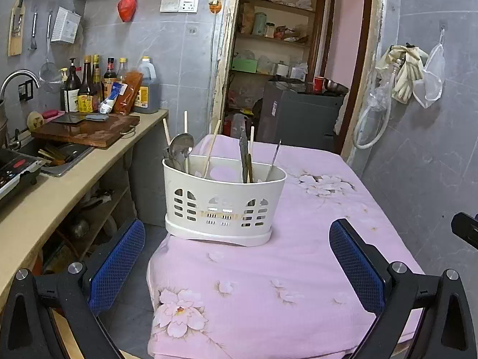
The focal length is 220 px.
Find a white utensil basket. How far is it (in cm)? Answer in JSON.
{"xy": [233, 212], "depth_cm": 32.3}
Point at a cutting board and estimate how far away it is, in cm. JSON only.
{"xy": [93, 134], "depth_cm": 58.6}
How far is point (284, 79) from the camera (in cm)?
199.5
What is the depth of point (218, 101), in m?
0.992
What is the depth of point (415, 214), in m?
0.649
